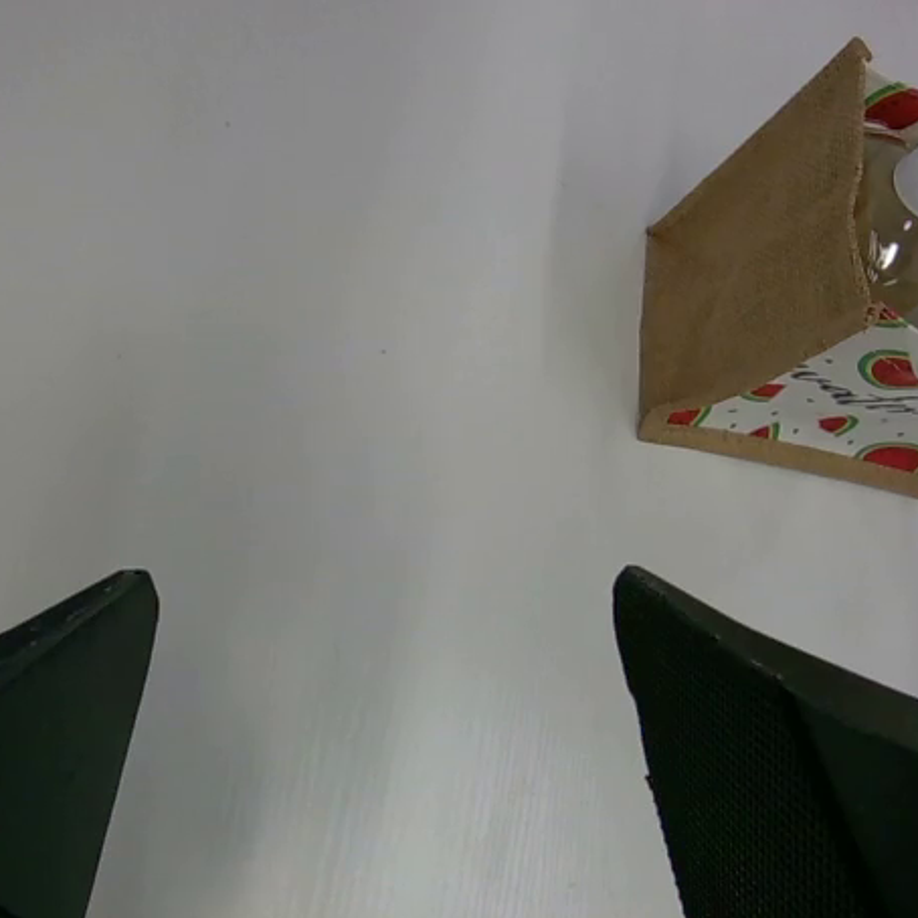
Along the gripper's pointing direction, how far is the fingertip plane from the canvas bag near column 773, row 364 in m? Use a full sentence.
The forward distance from the fingertips along the gripper's axis to the canvas bag near column 773, row 364 is 0.185 m.
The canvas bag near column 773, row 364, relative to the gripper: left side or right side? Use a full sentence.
Measured against the claw, the canvas bag near column 773, row 364 lies right.
